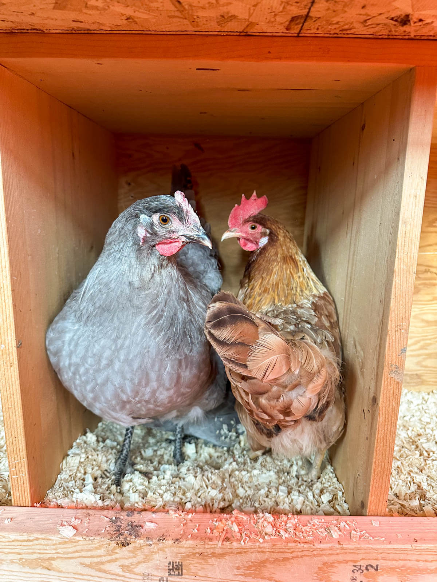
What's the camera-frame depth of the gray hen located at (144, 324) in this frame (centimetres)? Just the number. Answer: 51.9
